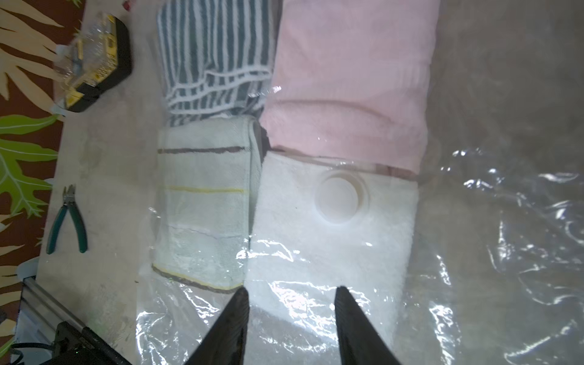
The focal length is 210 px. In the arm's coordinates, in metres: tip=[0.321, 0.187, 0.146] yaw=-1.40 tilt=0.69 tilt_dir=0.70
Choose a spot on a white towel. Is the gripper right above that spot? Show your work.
White towel: at (210, 154)
Going straight down, the gripper lands at: (334, 254)
Gap right in the picture ≈ -0.153 m
Gap up in the picture ≈ 0.101 m
Picture right, in the arm's axes = (cos(yaw), sin(yaw)) = (cos(-1.40), sin(-1.40)) = (0.170, -0.985)
Picture up, in the arm's axes = (-sin(yaw), cos(yaw)) = (0.985, 0.170)
Move = gap right * picture right + gap up * picture up = -0.153 * (0.170, -0.985) + 0.101 * (0.985, 0.170) = (0.073, 0.168) m
Target = tip + move = (0.321, 0.187) + (0.073, 0.168) = (0.394, 0.355) m
Distance to move = sqrt(0.073^2 + 0.168^2) = 0.183 m
Lined up (within 0.02 m)? 0.183 >= 0.02, so no
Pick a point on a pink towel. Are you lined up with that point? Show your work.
Pink towel: at (347, 105)
Going straight down, the gripper lands at: (334, 254)
Gap right in the picture ≈ 0.017 m
Gap up in the picture ≈ 0.127 m
Picture right, in the arm's axes = (cos(yaw), sin(yaw)) = (cos(-1.40), sin(-1.40)) = (0.170, -0.985)
Picture up, in the arm's axes = (-sin(yaw), cos(yaw)) = (0.985, 0.170)
Move = gap right * picture right + gap up * picture up = 0.017 * (0.170, -0.985) + 0.127 * (0.985, 0.170) = (0.128, 0.005) m
Target = tip + move = (0.321, 0.187) + (0.128, 0.005) = (0.449, 0.192) m
Distance to move = sqrt(0.128^2 + 0.005^2) = 0.128 m
Lined up (within 0.02 m)? 0.128 >= 0.02, so no
